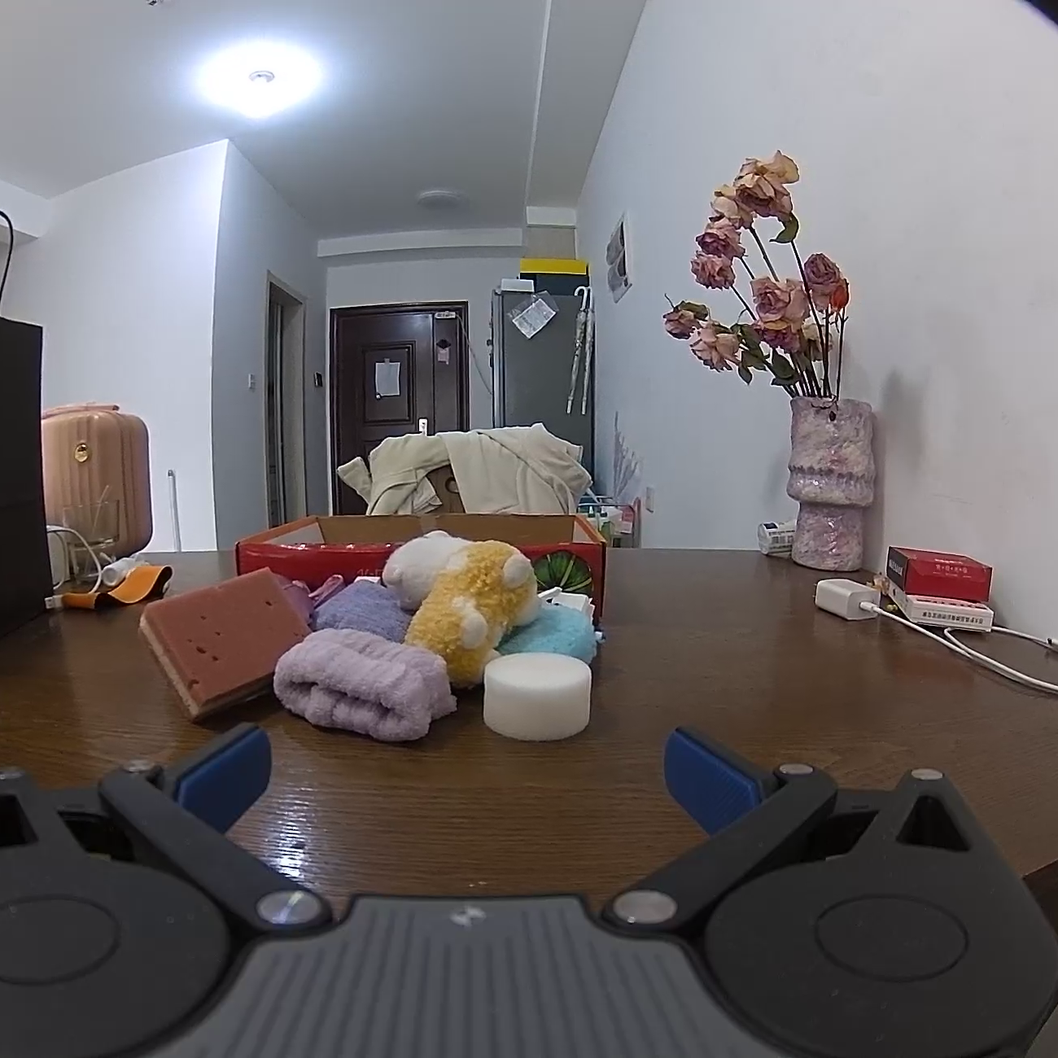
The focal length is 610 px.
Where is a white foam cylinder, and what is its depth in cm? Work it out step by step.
Location: (538, 696)
Edges: (484, 697), (590, 697)
Size in the image = 590 − 484 = 106 px
Physical size ≈ 5.7 cm
Depth = focal length × physical size / size in the image = 610 × 5.7 / 106 = 32.8 cm
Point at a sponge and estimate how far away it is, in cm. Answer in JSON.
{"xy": [216, 640], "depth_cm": 33.7}
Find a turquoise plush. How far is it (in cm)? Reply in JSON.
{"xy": [560, 630], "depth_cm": 38.4}
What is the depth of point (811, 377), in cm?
70.5
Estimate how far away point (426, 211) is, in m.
3.872
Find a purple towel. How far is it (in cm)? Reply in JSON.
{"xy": [352, 681], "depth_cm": 31.2}
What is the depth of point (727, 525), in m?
1.360
